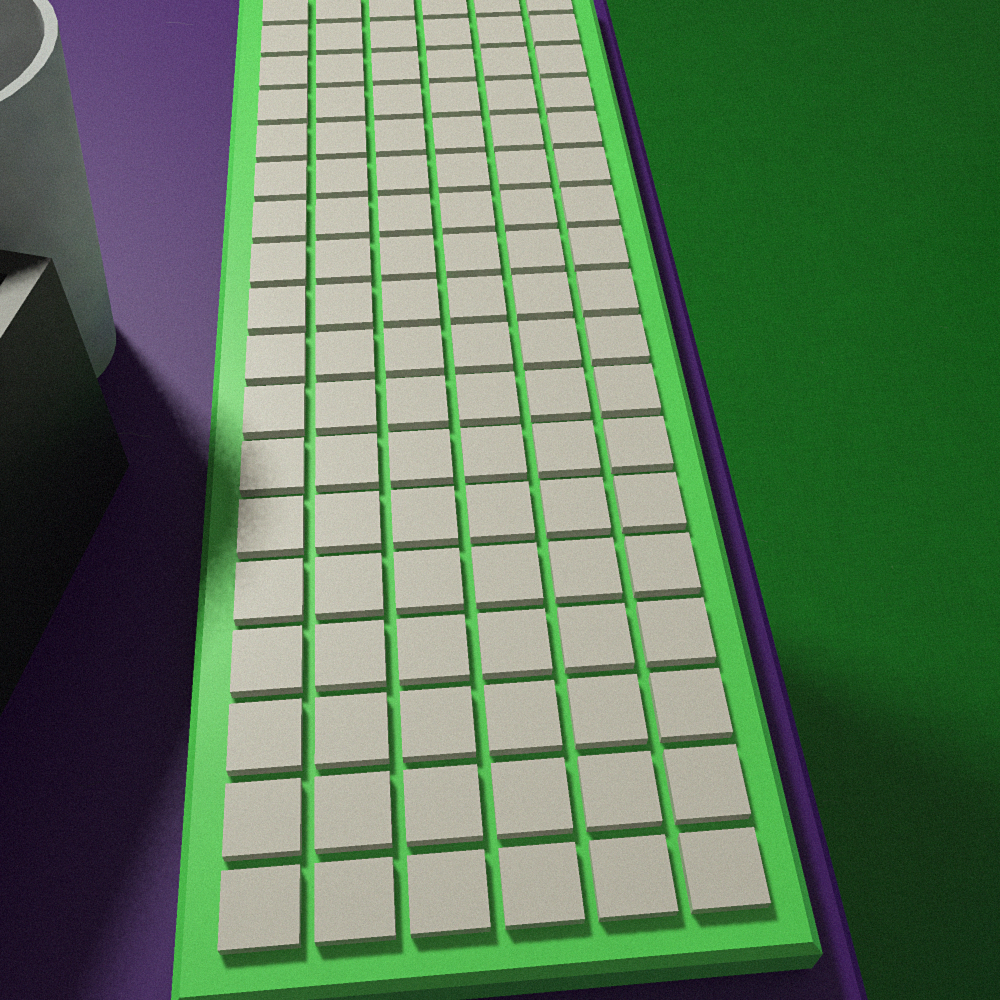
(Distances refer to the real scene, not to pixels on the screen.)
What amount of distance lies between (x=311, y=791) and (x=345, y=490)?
0.267ft

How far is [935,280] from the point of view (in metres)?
1.573

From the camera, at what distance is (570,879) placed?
24.9 cm

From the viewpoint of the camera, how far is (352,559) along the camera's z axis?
0.295m

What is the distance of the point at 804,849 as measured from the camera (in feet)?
0.890

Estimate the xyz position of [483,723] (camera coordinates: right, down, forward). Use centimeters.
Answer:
(-0.4, 5.0, 27.3)

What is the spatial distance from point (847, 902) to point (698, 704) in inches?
36.04

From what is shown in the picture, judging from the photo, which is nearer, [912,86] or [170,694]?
[170,694]

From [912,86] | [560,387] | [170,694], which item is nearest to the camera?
[170,694]

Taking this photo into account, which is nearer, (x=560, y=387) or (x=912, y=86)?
(x=560, y=387)

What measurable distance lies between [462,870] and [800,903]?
7.0 centimetres

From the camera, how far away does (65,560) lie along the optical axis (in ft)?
1.005

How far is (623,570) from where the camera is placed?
11.74 inches

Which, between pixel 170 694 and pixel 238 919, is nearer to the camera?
pixel 238 919

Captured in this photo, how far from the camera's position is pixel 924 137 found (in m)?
1.750

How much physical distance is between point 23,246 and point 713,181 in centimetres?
149.7

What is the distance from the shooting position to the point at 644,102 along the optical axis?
5.879 feet

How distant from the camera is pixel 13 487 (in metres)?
0.275

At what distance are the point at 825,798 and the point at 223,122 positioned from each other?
36.48 inches

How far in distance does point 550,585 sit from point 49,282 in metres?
0.135

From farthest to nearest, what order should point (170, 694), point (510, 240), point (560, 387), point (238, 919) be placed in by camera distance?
point (510, 240) > point (560, 387) > point (170, 694) > point (238, 919)

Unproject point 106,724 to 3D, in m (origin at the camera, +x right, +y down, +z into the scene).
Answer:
(-0.093, 0.053, 0.287)

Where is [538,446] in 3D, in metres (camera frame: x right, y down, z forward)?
(0.010, -0.014, 0.317)
